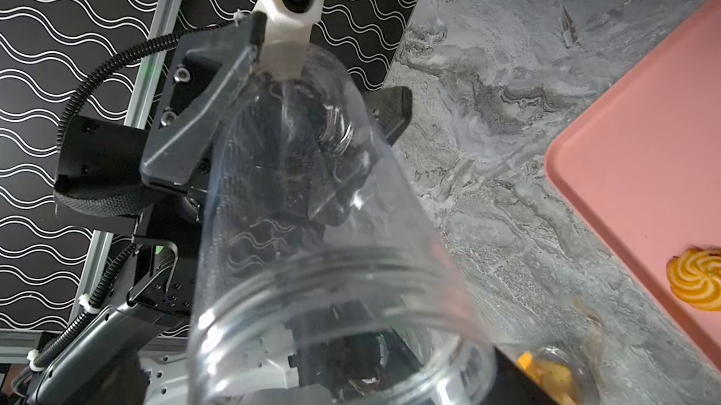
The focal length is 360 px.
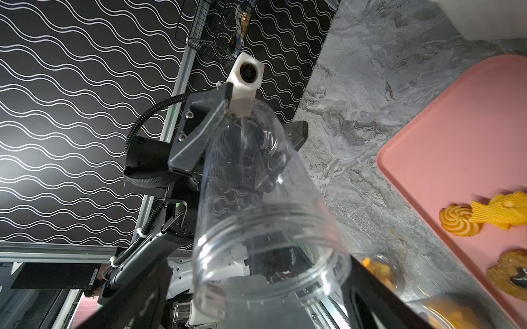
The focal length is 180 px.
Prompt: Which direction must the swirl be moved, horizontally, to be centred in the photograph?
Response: Left

